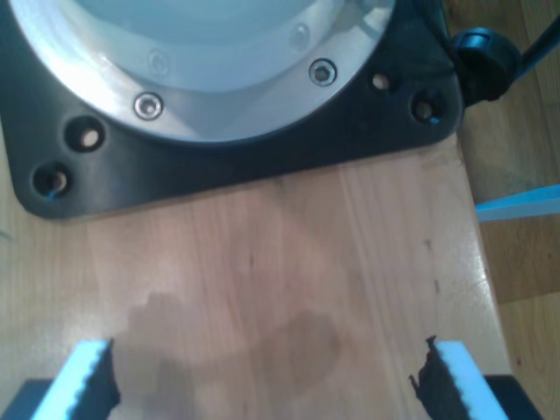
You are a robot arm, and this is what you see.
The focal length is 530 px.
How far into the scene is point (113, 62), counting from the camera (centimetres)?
13.8 cm

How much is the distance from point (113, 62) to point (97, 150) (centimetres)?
4.0 cm

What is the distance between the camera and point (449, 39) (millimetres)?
177 mm

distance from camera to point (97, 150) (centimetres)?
17.0 cm

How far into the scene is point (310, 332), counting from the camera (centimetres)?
17.6 cm

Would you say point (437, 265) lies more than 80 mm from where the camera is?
yep

